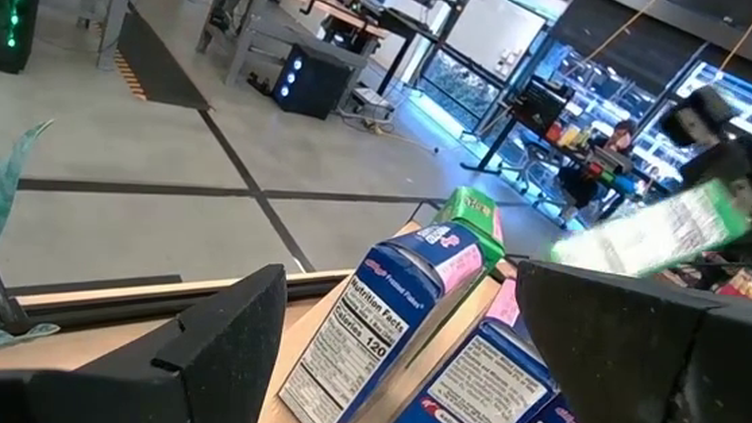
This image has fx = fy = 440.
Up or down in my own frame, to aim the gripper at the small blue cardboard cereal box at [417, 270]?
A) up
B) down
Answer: B) down
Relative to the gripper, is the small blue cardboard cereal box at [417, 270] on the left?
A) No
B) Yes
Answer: A) No
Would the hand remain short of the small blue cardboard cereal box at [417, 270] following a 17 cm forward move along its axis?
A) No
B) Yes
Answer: A) No
